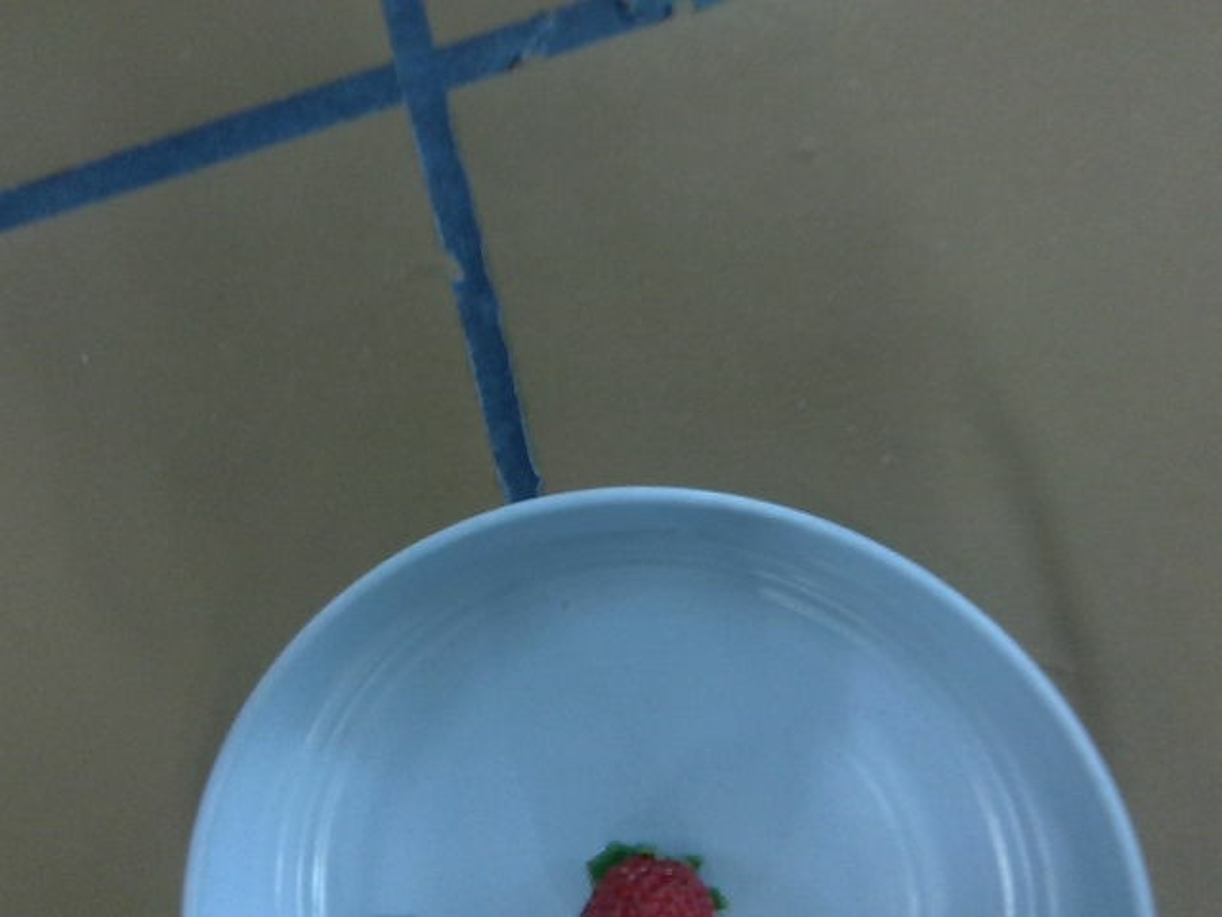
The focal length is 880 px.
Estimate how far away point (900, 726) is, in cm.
18.7
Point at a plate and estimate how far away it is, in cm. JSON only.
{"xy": [384, 725], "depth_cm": 19.9}
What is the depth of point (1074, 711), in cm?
18.8
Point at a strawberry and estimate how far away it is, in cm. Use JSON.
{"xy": [648, 891], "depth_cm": 19.4}
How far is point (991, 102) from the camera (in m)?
0.187
